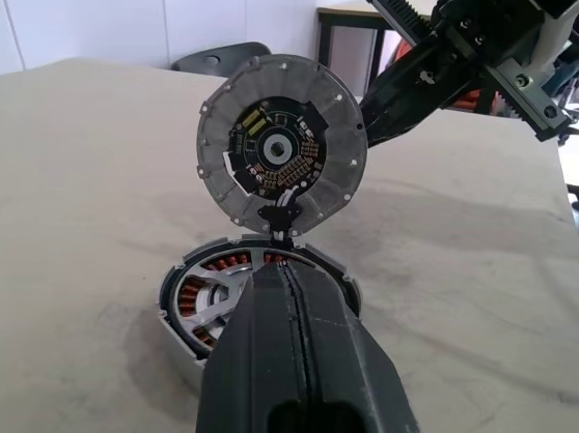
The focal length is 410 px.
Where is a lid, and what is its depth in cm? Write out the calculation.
Location: (282, 138)
Edges: (219, 205), (346, 87)
Span in pixels = √((346 − 219)² + (205 − 87)²) = 173 px
Actual span ≈ 7.9 cm
Distance = focal length × actual span ÷ span in pixels = 410 × 7.9 ÷ 173 = 18.7 cm
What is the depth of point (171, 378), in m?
0.178
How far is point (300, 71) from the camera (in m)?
0.179
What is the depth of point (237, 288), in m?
0.186
